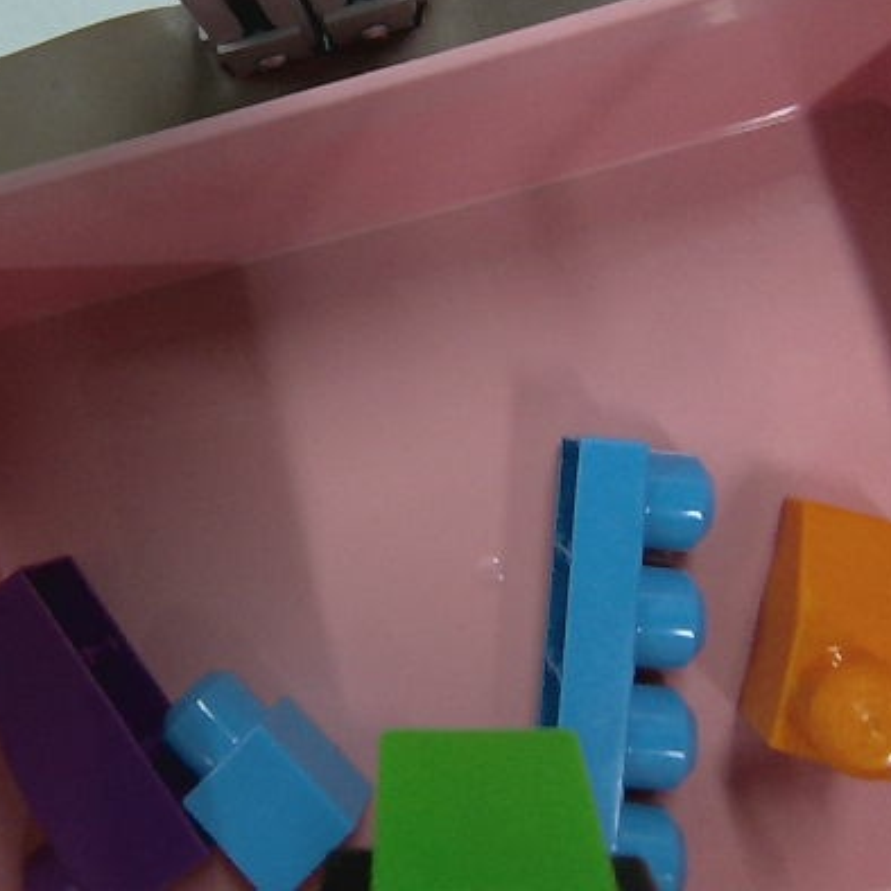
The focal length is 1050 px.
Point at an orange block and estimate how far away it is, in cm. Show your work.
Position in the image: (837, 643)
Endpoints: (822, 765), (877, 516)
Apparent size = sqrt((877 - 822)^2 + (765 - 516)^2) = 255 px
Physical size ≈ 6.8 cm
Distance = focal length * physical size / apparent size = 1050 * 6.8 / 255 = 28.0 cm
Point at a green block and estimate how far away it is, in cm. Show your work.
Position in the image: (489, 810)
Endpoints: (376, 810), (595, 810)
Apparent size = 595 - 376 = 219 px
Physical size ≈ 2.8 cm
Distance = focal length * physical size / apparent size = 1050 * 2.8 / 219 = 13.4 cm
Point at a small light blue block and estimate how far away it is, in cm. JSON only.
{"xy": [256, 779], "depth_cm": 28.2}
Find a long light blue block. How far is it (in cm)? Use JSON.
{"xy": [602, 598], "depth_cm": 27.6}
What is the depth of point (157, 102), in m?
0.339
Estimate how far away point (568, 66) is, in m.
0.240
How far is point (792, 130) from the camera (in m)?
0.313
